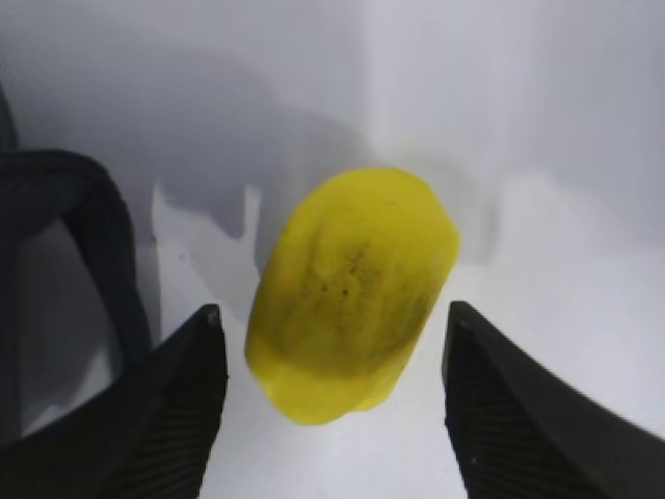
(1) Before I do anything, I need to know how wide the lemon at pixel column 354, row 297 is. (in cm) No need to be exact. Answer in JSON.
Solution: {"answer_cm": 4}
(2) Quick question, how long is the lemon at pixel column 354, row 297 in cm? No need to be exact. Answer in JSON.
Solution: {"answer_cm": 7}
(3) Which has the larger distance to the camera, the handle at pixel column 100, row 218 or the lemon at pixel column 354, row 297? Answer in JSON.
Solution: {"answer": "handle"}
